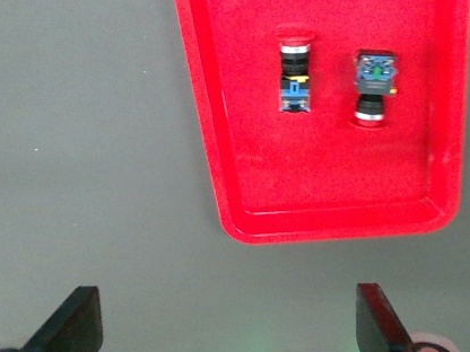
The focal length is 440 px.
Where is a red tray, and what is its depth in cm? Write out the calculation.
Pixel: (232, 98)
Endpoints: (196, 100), (467, 60)
Apparent size = √((467 - 196)² + (100 - 60)²) = 274 px
True size ≈ 26.9 cm
Depth = focal length · true size / apparent size = 440 · 26.9 / 274 = 43.2 cm
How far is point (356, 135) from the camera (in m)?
0.482
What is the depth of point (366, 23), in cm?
43.2
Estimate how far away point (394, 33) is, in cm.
43.4
